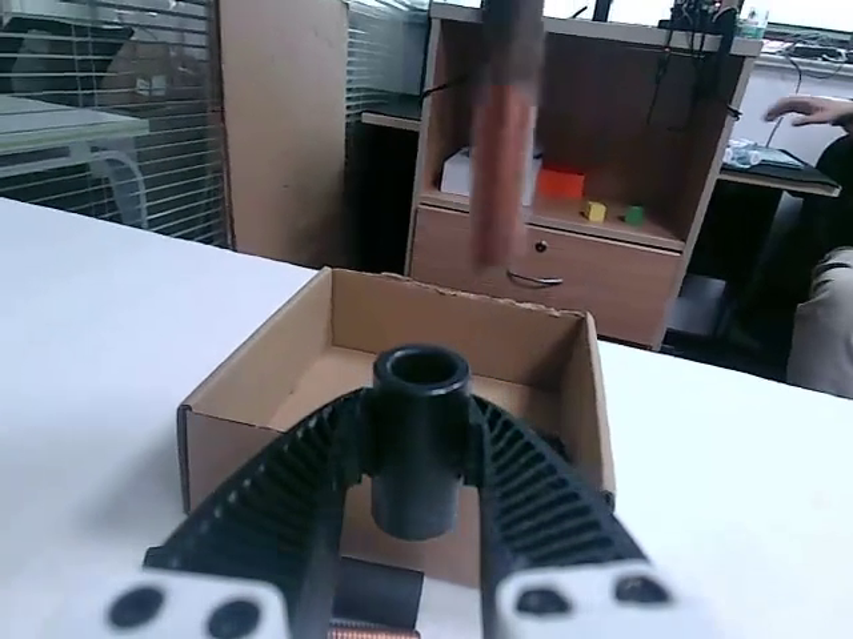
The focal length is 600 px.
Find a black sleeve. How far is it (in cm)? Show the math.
Location: (420, 459)
Edge pixels: (418, 541), (422, 345)
Apparent span = sqrt((422 - 418)^2 + (541 - 345)^2) = 196 px
Physical span ≈ 4.3 cm
Distance from the camera = focal length * physical span / apparent span = 600 * 4.3 / 196 = 13.2 cm
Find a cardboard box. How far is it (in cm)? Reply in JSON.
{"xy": [255, 412], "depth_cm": 25.9}
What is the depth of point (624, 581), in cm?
7.8
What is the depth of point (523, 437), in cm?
11.6
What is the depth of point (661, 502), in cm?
26.4
